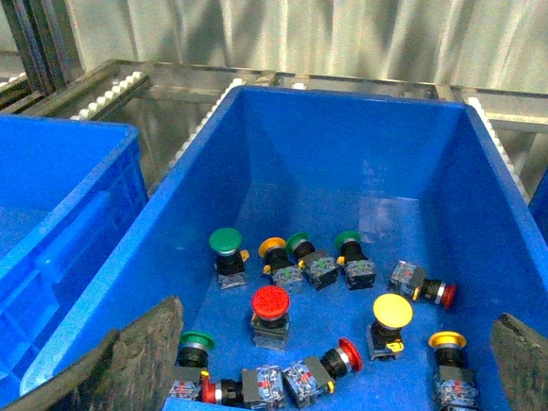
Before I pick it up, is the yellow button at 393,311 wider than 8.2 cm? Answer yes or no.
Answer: No.
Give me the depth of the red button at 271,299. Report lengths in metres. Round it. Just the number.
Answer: 0.40
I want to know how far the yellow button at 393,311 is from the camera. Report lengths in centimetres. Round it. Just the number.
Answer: 40
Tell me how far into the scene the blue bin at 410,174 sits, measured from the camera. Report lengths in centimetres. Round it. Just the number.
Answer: 62
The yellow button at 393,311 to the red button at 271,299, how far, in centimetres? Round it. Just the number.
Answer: 13
